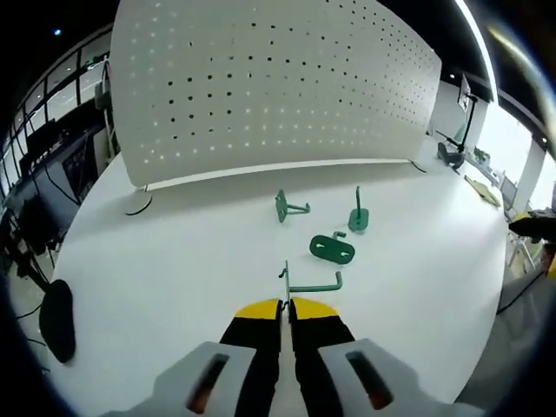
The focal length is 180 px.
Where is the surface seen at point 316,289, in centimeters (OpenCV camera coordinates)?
(3.0, 6.8, 15.0)

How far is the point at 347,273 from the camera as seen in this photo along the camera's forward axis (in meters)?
0.166

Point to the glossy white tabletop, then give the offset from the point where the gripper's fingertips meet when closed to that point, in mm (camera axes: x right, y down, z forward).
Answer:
[174, 261], offset (-104, -3, 31)

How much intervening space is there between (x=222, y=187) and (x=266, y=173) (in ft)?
0.249

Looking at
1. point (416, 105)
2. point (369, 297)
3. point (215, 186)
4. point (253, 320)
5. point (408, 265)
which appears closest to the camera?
point (253, 320)

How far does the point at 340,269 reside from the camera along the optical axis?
0.169 meters

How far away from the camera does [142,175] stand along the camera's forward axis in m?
0.215

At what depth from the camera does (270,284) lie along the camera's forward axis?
15.2cm

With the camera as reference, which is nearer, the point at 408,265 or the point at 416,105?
the point at 408,265

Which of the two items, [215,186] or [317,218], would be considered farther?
[215,186]

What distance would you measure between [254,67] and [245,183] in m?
0.170

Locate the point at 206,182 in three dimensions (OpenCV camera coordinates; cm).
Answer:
(-11.5, -4.6, 26.0)

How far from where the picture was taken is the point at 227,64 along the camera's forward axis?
0.550ft

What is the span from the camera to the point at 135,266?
0.140 meters

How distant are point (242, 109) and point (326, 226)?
0.624 feet

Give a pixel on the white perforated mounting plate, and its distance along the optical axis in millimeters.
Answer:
(261, 78), 197 millimeters

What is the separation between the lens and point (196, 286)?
0.141 m

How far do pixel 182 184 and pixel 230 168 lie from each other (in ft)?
0.263

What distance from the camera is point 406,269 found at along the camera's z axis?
0.556ft
